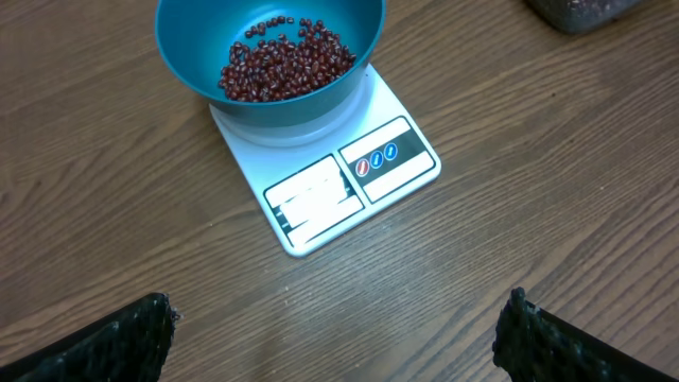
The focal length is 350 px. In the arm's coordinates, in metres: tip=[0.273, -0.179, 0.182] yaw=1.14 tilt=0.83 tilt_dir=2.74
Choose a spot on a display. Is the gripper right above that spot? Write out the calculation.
Display: at (311, 200)
Spot straight below the gripper: (345, 321)
Error right in the image ≈ -0.029 m
Error up in the image ≈ 0.094 m
Image right, in the arm's axes = (cos(yaw), sin(yaw)) = (cos(1.14), sin(1.14)) = (0.418, 0.909)
Image up, in the arm's axes = (-sin(yaw), cos(yaw)) = (-0.909, 0.418)
Move = error right · image right + error up · image up = -0.029 · (0.418, 0.909) + 0.094 · (-0.909, 0.418) = (-0.098, 0.013) m
Target = tip + move = (0.273, -0.179) + (-0.098, 0.013) = (0.175, -0.166) m
Distance to move = √((-0.098)² + 0.013²) = 0.099 m
Lined up (within 0.02 m)? 0.099 ≥ 0.02, so no
